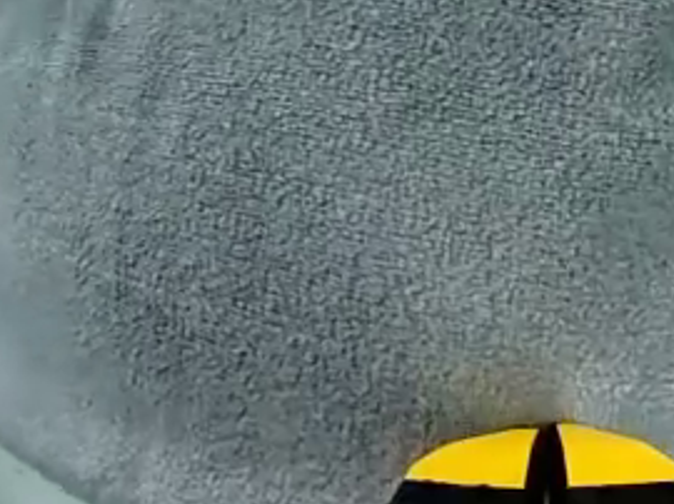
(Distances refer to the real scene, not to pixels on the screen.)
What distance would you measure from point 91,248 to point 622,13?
0.154 m

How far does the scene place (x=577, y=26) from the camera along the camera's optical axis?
0.103 meters

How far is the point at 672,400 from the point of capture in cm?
10.1

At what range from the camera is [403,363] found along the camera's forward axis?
116mm

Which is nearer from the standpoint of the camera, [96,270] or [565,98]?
[565,98]

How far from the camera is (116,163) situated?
5.55 inches

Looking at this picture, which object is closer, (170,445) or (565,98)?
(565,98)

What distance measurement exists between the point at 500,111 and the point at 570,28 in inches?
1.03

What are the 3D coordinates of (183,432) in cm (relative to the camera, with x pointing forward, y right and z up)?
(13.4, -4.5, -4.8)

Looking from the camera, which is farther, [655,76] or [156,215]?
[156,215]

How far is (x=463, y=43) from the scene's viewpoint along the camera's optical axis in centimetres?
11.1

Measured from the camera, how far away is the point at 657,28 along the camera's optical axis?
0.320 ft

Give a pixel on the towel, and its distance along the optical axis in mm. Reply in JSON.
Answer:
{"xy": [378, 61], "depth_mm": 116}

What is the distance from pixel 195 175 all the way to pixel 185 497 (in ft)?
0.284

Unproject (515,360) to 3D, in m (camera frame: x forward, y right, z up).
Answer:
(0.110, 0.038, -0.025)

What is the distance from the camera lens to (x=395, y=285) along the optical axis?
0.381ft

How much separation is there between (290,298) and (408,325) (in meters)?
0.028

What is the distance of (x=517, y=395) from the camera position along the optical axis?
11.0 centimetres
